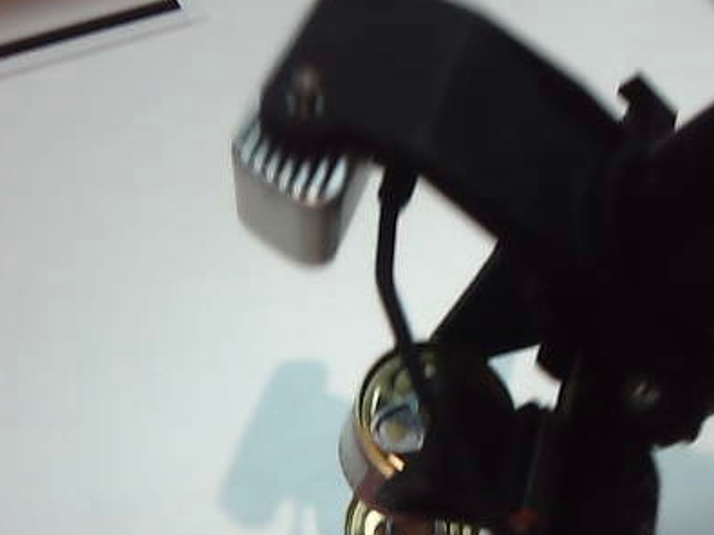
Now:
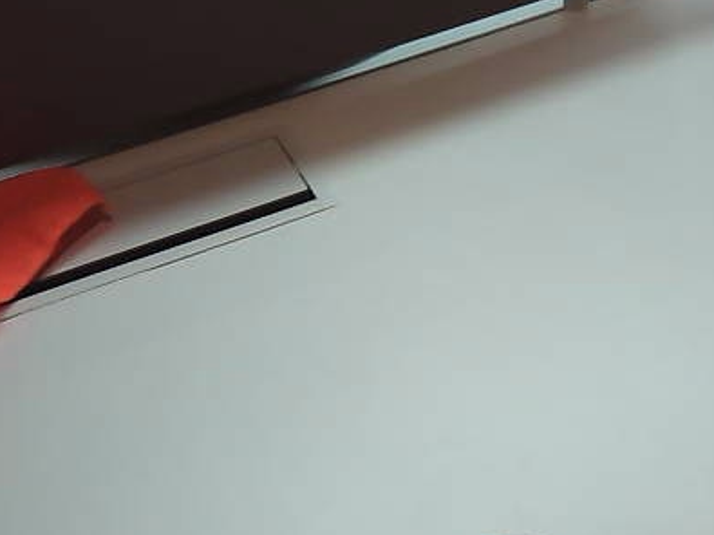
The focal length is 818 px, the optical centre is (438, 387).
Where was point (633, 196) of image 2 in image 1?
[549, 35]
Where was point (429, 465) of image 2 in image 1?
[313, 335]
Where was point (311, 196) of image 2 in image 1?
[174, 4]
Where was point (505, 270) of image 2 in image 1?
hidden
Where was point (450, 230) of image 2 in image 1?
hidden
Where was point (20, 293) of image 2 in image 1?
out of view
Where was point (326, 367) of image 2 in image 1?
[193, 217]
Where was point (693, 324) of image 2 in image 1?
hidden
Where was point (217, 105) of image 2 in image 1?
out of view
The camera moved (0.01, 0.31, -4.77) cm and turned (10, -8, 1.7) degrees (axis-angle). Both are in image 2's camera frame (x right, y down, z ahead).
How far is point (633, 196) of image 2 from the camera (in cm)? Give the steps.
Same point in image 1: (549, 35)
Lens distortion: small
Corrected for the turn = (549, 35) rotated by (-10, 8, -1.7) degrees = (650, 182)
Shift in x = 650 - 633 = 17 px
Pixels from centre = 650 - 438 = 212 px
Depth = (focal length × move right - pixels from centre × move ahead) / shift = (818 × 0.01 - 212 × (-4.77)) / 17 = (8.18 - (-1011.24)) / 17 = 1019.42 / 17 = 60.0 cm
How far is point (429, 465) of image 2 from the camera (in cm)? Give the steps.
Same point in image 1: (313, 335)
Lens distortion: small
Corrected for the turn = (313, 335) rotated by (-10, 8, -1.7) degrees = (429, 480)
Shift in y = 480 - 465 = 15 px
Pixels from centre = 480 - 387 = 93 px
Depth = (focal length × move down - pixels from centre × move ahead) / shift = (818 × 0.31 - 93 × (-4.77)) / 15 = (253.58 - (-443.61)) / 15 = 697.19 / 15 = 46.5 cm
